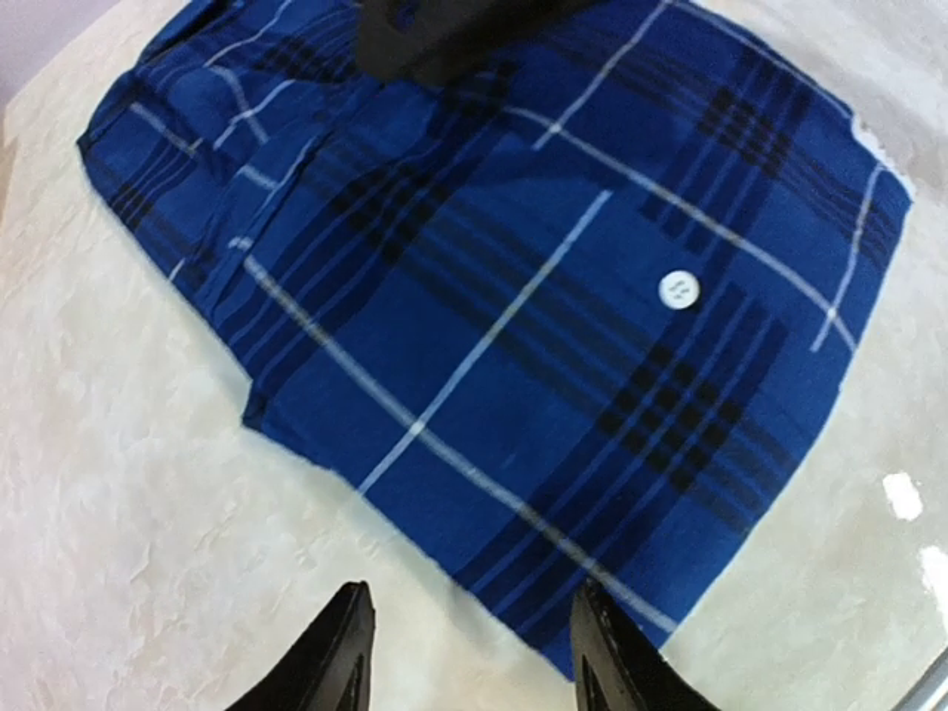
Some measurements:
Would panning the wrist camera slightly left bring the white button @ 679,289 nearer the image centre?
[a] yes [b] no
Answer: b
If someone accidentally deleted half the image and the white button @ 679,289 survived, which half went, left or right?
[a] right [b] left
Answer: b
